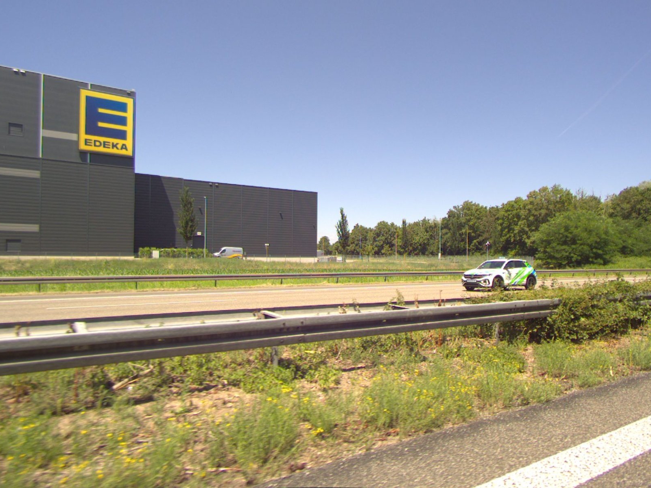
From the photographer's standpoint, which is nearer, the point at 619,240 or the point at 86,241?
the point at 86,241

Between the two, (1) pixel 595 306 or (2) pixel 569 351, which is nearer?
(2) pixel 569 351

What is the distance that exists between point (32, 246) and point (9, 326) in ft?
220

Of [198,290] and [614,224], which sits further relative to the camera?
[614,224]

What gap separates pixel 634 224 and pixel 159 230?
89.8 meters

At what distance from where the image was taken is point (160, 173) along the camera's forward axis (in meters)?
77.1

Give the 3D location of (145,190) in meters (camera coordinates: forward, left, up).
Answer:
(75.72, 34.05, 9.71)

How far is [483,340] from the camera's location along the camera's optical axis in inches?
249

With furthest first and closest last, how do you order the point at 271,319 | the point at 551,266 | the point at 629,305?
the point at 551,266
the point at 629,305
the point at 271,319

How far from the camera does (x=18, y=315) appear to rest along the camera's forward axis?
9.67 metres

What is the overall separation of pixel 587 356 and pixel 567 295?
1.87 meters

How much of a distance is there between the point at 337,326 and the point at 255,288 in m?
15.4

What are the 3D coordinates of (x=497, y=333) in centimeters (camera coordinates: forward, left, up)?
(675, -290, -146)

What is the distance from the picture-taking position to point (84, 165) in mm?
65819

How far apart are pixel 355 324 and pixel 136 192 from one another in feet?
260

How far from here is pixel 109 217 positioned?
2660 inches

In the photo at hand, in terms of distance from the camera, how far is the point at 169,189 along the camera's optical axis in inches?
3064

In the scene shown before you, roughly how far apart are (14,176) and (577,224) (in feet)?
303

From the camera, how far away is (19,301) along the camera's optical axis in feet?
44.0

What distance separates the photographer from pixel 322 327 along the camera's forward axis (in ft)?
15.2

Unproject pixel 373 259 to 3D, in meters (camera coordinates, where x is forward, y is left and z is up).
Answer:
(73.97, -8.91, -2.74)

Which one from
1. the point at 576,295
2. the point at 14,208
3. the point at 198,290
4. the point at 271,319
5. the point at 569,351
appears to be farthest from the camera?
the point at 14,208

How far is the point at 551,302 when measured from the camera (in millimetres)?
6998
